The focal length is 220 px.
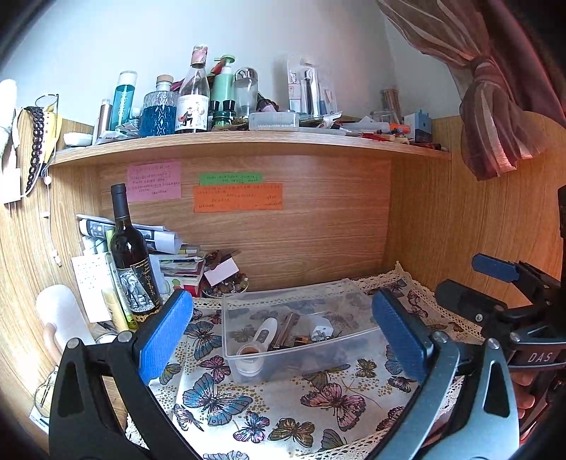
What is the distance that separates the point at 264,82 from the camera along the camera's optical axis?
44.0 centimetres

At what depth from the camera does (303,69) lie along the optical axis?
0.392 m

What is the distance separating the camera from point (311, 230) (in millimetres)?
541

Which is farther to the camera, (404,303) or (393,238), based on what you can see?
(393,238)

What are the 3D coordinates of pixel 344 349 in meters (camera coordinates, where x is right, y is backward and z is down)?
(0.090, -0.274, 0.177)

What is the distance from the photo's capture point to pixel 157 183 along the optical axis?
16.96 inches

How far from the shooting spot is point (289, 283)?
1.843 feet

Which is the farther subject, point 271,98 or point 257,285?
point 257,285

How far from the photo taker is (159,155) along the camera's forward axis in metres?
0.338

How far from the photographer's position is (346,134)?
0.974 ft

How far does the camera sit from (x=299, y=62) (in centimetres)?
38.5

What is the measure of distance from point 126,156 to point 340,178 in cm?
47.6

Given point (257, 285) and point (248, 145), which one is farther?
point (257, 285)

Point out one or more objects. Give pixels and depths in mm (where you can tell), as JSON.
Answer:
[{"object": "dark wine bottle", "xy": [130, 255], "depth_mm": 282}, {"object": "butterfly cloth", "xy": [283, 406], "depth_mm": 216}, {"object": "clear plastic bin", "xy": [353, 339]}, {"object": "orange-brown round lid", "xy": [248, 354]}, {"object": "white plug adapter", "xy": [321, 331], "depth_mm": 338}, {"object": "white bottle", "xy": [59, 318]}]

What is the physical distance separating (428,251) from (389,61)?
0.584 metres

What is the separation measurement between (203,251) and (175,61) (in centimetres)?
49.3

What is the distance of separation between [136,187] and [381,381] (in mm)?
618

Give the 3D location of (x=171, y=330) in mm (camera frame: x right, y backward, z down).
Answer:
(-52, -83, 47)
